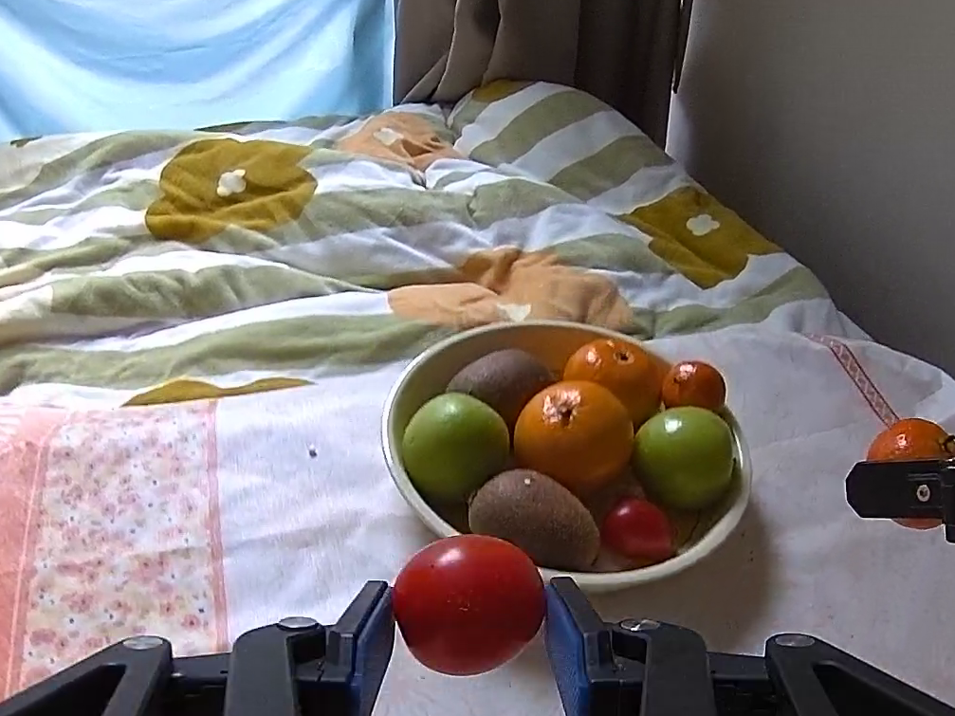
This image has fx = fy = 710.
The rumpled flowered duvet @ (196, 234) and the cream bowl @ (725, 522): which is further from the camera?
the rumpled flowered duvet
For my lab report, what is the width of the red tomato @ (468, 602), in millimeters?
about 31 mm
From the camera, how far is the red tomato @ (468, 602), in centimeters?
about 13.6 cm
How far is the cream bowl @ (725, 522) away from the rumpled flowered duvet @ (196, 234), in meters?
about 0.798 m
